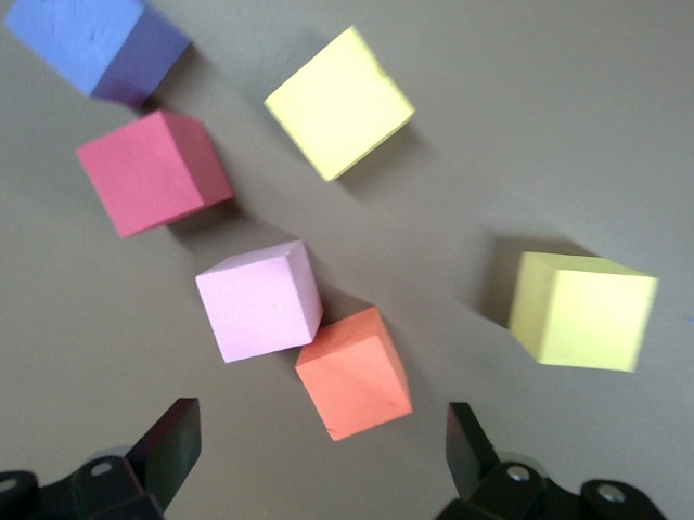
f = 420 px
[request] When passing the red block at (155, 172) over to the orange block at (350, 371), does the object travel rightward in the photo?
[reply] Yes
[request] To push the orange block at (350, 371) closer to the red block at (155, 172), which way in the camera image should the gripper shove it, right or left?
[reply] Left
